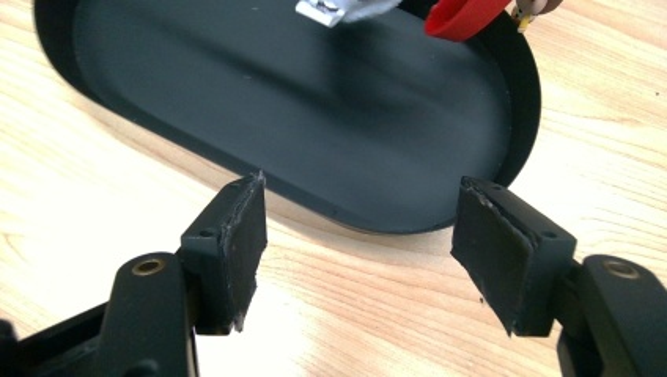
From the viewpoint of this shot, is pixel (332, 352) under 30 centimetres away? (Y/N)
Y.
Need depth of pixel (483, 142) from the camera.
20.6 centimetres.
Where along the depth axis is pixel (570, 318), counting from the camera?
6.7 centimetres.
Depth to pixel (384, 206), please.
20.0 centimetres.
how far away is pixel (384, 206) from pixel (623, 252)
13.9 centimetres.
